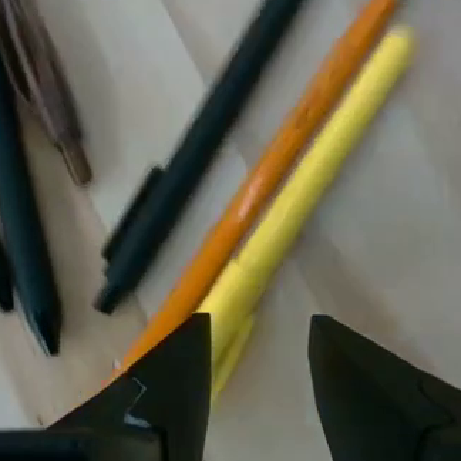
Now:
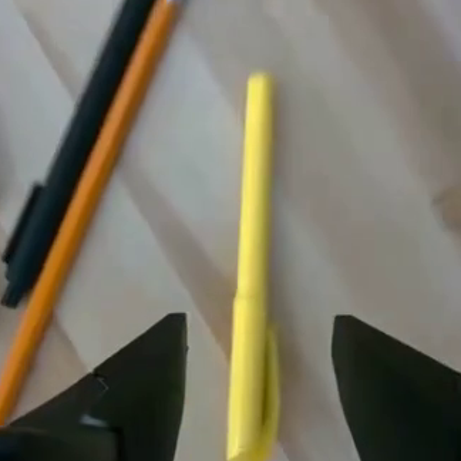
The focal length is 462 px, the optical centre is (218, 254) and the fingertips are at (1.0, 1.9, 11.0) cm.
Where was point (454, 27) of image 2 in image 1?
out of view
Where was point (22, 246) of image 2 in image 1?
[129, 238]
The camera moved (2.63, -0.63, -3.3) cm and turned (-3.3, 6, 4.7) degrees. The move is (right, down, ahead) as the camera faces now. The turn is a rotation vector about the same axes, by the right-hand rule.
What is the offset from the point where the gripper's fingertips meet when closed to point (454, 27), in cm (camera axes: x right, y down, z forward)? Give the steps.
In image 1: out of view, so can't triangulate
Depth by eye ≈ 16.2 cm
Right of the camera = (x − centre x) × depth / focal length = (454 − 218) × 16.2 / 462 = 8.3 cm
Down from the camera = (y − centre y) × depth / focal length = (27 − 254) × 16.2 / 462 = -8.0 cm
From the fingertips = (right, down, depth) − fingertips = (8.3, -8.0, 16.2) − (1.0, 1.9, 11.0) = (7.3, -9.9, 5.2) cm
Between the fingers? no
